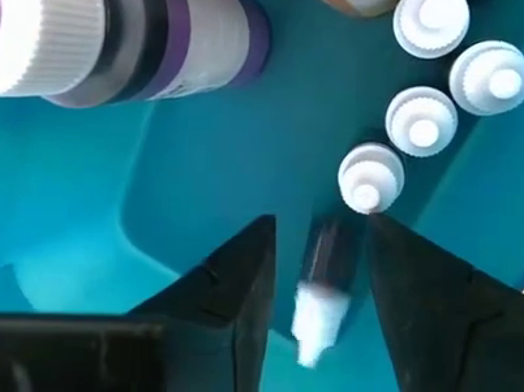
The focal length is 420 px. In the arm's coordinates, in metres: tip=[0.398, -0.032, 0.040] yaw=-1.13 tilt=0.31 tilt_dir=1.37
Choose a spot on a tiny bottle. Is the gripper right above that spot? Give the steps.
Tiny bottle: at (420, 123)
Where the gripper would land: (335, 193)
Offset right in the picture ~ 0.025 m
Offset up in the picture ~ 0.029 m
Picture right, in the arm's axes = (cos(yaw), sin(yaw)) = (cos(-1.13), sin(-1.13)) = (0.427, -0.904)
Picture up, in the arm's axes = (-sin(yaw), cos(yaw)) = (0.904, 0.427)
Move = offset right * picture right + offset up * picture up = 0.025 * (0.427, -0.904) + 0.029 * (0.904, 0.427) = (0.037, -0.010) m
Goal = tip + move = (0.398, -0.032) + (0.037, -0.010) = (0.435, -0.042) m
Length of the move = sqrt(0.037**2 + (-0.010)**2) = 0.038 m
Lined up (within 0.02 m)? 0.038 >= 0.02, so no
